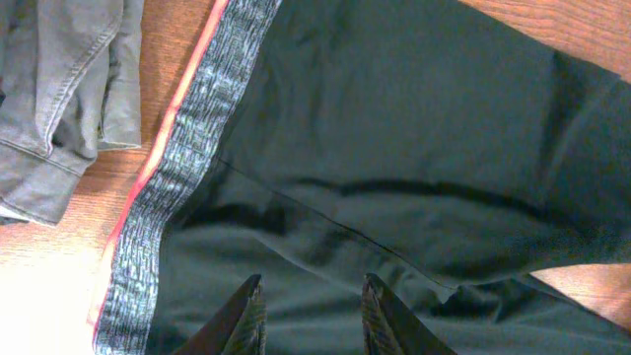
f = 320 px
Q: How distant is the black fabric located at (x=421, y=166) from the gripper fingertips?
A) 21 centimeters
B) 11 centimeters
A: A
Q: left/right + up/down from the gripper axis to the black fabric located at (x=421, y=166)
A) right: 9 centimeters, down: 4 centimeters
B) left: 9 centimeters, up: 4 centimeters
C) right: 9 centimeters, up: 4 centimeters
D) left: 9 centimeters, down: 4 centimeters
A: A
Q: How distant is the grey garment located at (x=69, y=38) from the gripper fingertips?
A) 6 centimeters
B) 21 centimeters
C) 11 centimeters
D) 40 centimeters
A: B
